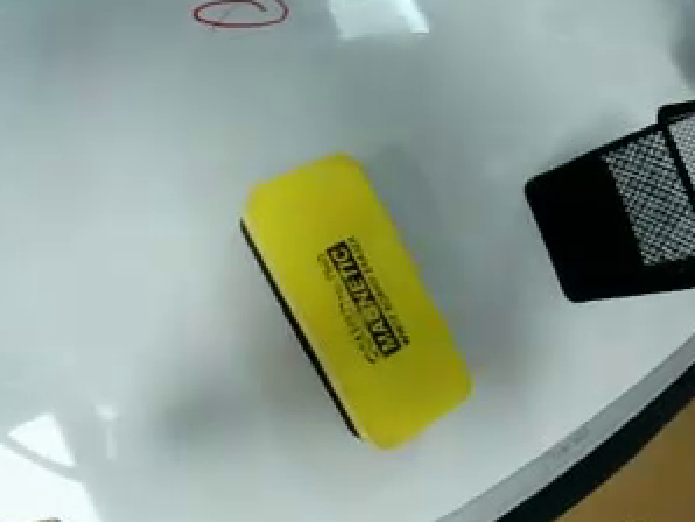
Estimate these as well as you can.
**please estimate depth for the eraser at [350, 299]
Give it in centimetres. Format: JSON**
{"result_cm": 18}

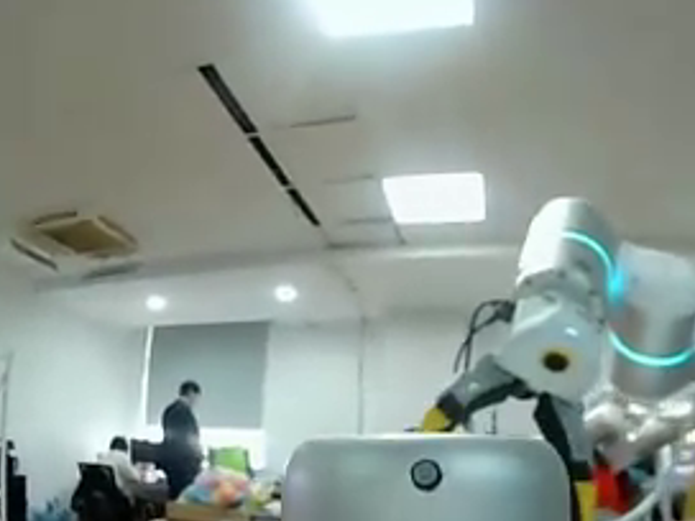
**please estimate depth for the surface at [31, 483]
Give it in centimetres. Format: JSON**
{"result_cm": 416}

